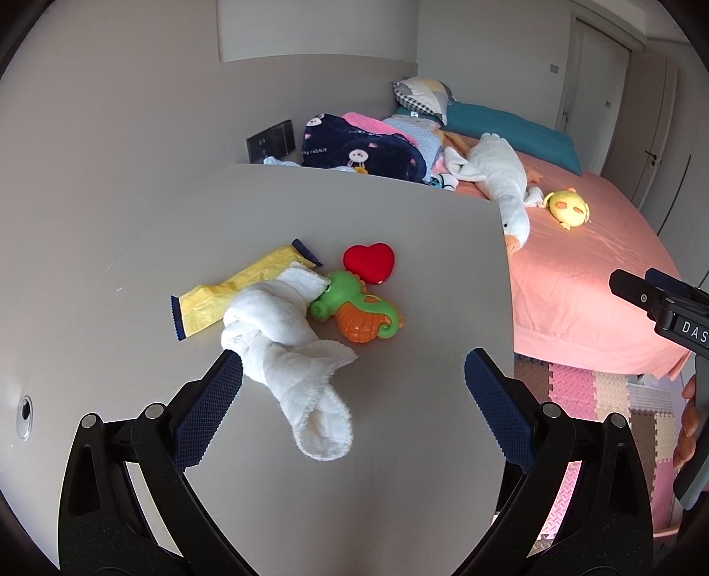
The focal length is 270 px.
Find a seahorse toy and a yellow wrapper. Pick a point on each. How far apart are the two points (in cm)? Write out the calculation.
Seahorse toy: at (365, 317), depth: about 19.8 cm
Yellow wrapper: at (203, 306), depth: about 20.5 cm
Difference across the image: about 13.6 cm
Depth difference = 20.5 - 19.8 = 0.7 cm
Distance = sqrt(difference across the image^2 + depth difference^2) = sqrt(13.6^2 + 0.7^2) = 13.6 cm
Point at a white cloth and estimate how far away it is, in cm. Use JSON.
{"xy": [266, 328], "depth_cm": 16.2}
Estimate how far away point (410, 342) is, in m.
0.21
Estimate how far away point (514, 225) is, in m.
0.69
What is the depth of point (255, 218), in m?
0.33
